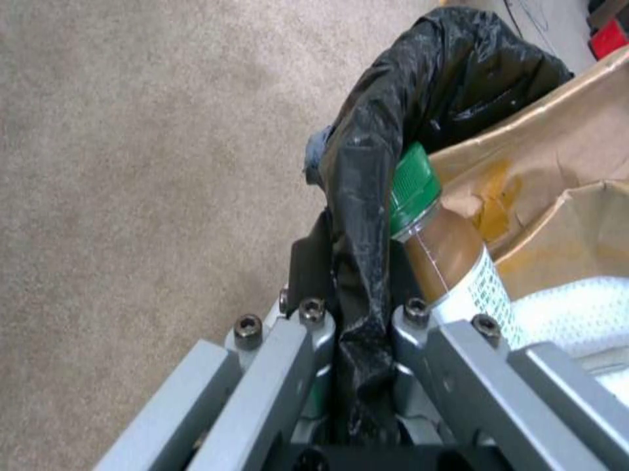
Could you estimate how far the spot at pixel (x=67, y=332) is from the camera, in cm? 33.2 cm
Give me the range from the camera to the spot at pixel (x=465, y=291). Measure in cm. 11.8 cm
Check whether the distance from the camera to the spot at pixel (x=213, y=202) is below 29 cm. nope
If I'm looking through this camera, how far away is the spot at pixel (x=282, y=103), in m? 0.585 m
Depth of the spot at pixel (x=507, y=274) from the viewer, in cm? 15.4 cm
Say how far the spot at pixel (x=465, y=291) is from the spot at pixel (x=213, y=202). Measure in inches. 15.6 in
